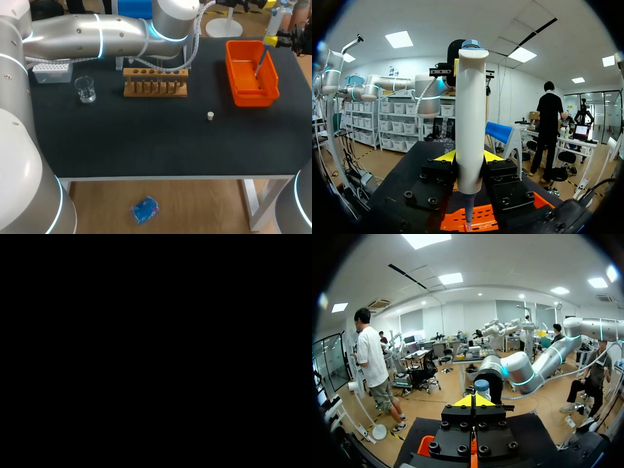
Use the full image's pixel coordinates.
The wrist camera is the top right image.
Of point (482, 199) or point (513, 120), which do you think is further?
point (513, 120)

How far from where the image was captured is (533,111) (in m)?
3.021

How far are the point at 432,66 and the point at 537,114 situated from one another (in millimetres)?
3524

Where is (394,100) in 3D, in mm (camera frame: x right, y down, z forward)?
(-2002, -369, 2207)

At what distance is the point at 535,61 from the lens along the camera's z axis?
2.239 meters

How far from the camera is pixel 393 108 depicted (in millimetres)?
1904

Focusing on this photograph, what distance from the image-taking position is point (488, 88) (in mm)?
2265

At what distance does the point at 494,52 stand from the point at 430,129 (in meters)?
2.393

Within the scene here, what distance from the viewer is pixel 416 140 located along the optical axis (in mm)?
2086

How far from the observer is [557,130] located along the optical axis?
1.073m

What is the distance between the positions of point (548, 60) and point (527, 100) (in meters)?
1.617

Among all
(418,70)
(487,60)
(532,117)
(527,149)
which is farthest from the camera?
(532,117)

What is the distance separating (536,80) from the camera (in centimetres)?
328.1

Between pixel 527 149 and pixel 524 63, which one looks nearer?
pixel 527 149

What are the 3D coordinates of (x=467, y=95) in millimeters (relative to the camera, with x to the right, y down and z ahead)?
(-2, -14, 77)

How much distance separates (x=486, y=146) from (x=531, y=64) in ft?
9.670

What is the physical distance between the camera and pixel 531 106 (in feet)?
10.527
